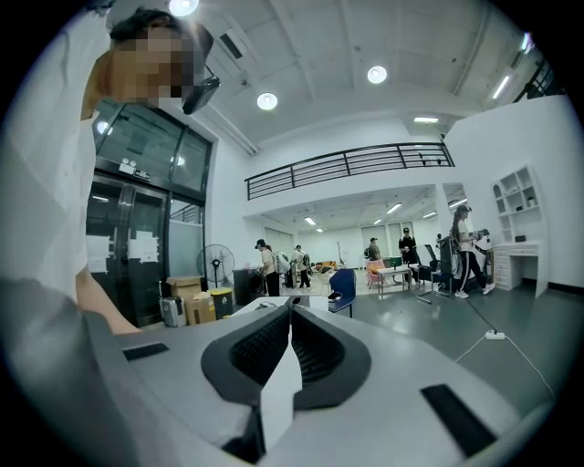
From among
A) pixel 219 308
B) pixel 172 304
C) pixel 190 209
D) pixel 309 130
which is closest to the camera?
pixel 172 304

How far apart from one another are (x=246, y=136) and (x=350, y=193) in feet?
12.34

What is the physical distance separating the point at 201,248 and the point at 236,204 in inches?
62.68

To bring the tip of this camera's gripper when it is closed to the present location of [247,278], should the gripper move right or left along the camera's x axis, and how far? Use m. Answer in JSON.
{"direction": "left", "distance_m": 0.977}

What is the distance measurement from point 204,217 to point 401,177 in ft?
15.94

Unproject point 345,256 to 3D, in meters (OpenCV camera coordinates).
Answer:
(2.531, 0.904, 6.239)

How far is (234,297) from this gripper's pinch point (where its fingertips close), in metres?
3.49

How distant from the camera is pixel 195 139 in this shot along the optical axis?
2.75 m

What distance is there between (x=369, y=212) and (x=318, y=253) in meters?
3.04

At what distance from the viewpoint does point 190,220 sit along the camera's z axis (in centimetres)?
273.7

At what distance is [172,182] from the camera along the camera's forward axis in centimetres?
220.6

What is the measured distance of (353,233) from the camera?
614.5cm

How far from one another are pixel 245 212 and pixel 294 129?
10.096 feet

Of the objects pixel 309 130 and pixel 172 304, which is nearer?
pixel 172 304

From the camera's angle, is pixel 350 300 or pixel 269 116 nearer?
pixel 350 300

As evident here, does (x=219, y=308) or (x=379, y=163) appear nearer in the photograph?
(x=219, y=308)

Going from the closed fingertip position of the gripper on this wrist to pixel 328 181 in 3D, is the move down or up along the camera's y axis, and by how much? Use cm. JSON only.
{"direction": "up", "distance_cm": 146.0}

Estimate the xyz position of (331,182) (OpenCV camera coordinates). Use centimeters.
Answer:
(98.9, -137.3, 321.7)

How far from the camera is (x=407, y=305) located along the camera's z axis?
1874 mm

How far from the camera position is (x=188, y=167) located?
104.29 inches

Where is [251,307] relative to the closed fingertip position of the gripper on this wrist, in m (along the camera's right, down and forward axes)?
(-0.290, 0.459, 0.812)

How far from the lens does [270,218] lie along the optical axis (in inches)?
210.41

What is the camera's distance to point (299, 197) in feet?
11.46

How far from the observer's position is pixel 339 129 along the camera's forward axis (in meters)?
3.36

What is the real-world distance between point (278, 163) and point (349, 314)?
4339 mm

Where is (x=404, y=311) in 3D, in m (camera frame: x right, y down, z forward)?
(1.835, 1.202, 1.701)

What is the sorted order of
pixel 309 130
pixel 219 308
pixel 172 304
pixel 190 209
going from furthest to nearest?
pixel 309 130
pixel 190 209
pixel 219 308
pixel 172 304
